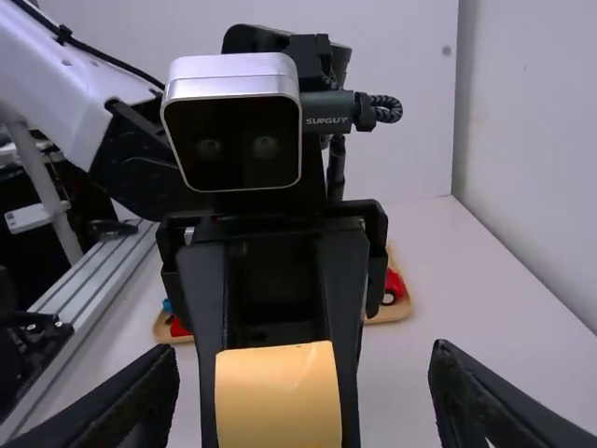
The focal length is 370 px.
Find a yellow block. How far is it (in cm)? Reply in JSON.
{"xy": [276, 392], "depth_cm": 9.3}
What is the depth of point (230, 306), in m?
0.13
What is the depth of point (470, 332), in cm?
46.4
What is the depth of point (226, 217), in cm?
16.0
